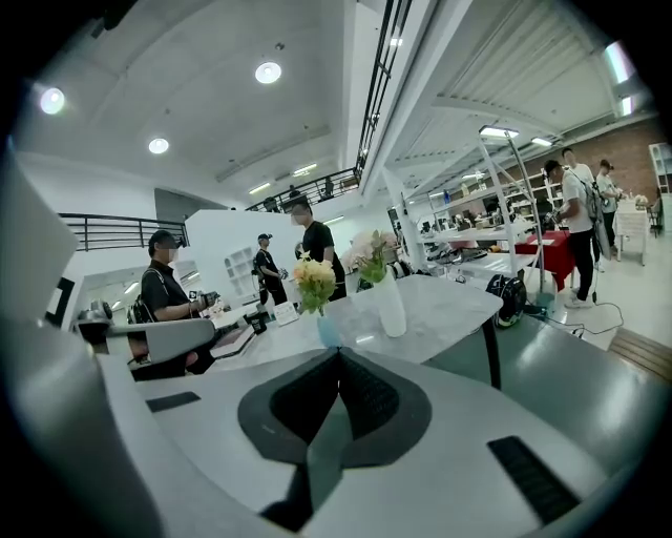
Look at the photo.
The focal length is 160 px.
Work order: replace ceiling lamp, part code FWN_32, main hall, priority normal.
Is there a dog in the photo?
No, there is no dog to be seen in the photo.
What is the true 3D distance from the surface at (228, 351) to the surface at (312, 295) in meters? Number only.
0.51
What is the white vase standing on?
The white vase is standing on the table.
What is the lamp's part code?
The lamp's part code is FWN_32.
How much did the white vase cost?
The photo can't show what the white vase cost, so I can't tell.
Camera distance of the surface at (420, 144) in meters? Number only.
2.55
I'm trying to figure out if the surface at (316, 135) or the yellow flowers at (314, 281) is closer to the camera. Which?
yellow flowers at (314, 281)
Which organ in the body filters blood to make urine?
The kidney
